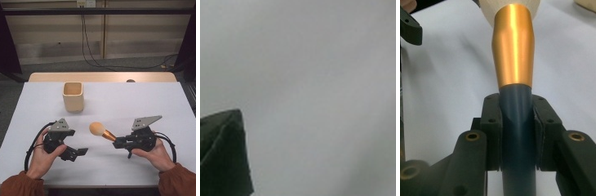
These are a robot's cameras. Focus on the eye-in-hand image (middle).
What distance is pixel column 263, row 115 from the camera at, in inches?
7.9 in

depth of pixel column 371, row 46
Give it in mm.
227 mm

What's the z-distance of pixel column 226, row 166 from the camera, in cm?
8.7 cm

